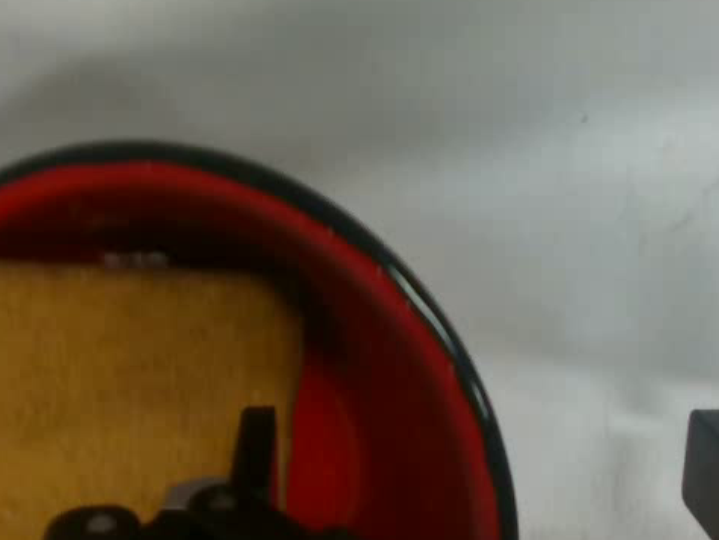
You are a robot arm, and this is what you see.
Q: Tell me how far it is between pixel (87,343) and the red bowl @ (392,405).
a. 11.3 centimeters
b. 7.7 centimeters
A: b. 7.7 centimeters
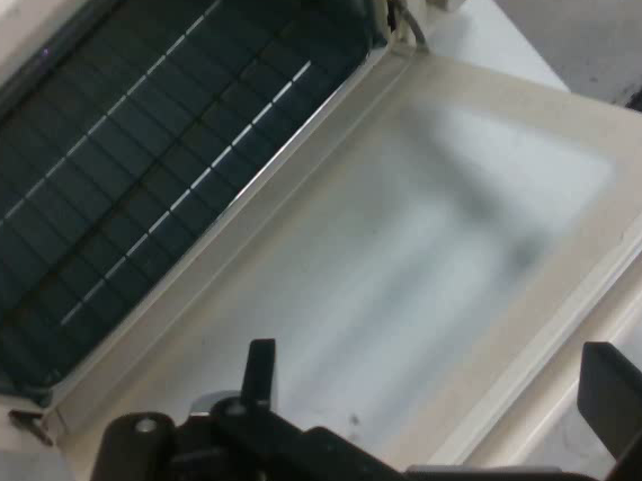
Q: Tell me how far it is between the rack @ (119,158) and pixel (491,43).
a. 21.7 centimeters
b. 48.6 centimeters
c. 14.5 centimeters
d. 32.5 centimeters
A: d. 32.5 centimeters
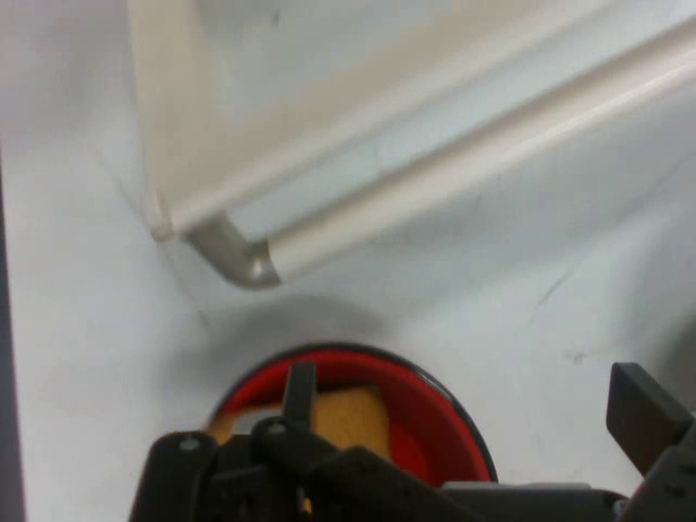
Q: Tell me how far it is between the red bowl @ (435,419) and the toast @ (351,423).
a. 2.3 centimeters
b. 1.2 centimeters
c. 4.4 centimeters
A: c. 4.4 centimeters
